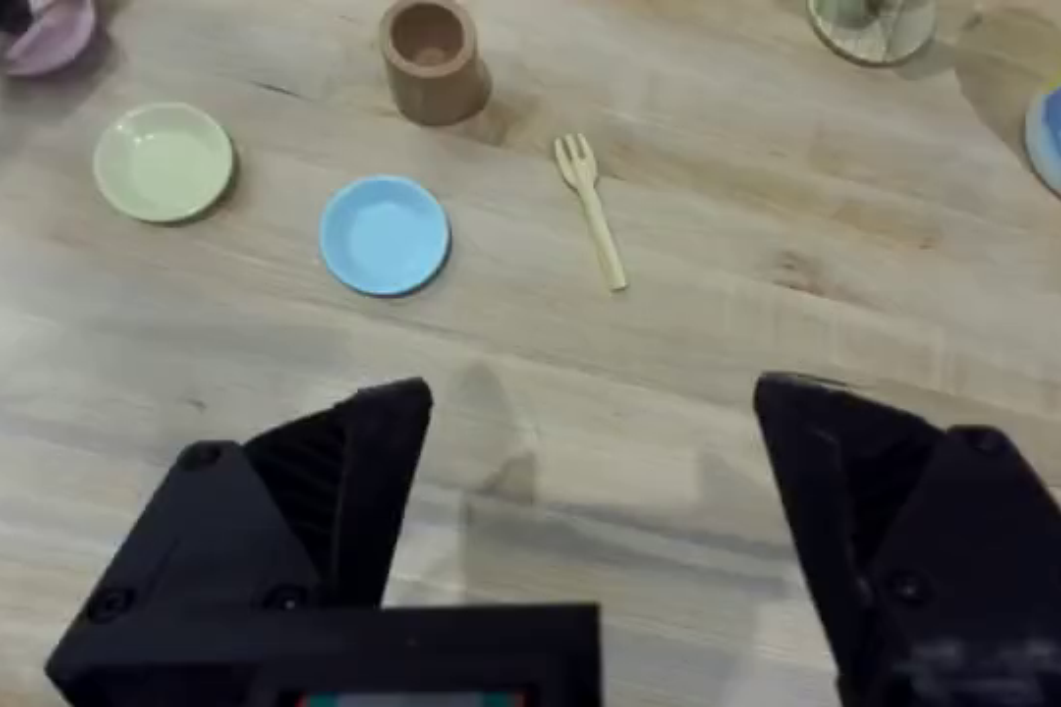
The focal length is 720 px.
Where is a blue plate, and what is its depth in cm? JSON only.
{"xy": [384, 222], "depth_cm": 45.8}
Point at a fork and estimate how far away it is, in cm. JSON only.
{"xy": [574, 156], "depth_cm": 48.5}
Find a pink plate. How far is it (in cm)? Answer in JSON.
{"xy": [55, 40], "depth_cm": 45.4}
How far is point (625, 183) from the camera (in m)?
0.492
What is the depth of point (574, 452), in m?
0.447
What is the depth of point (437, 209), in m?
0.458
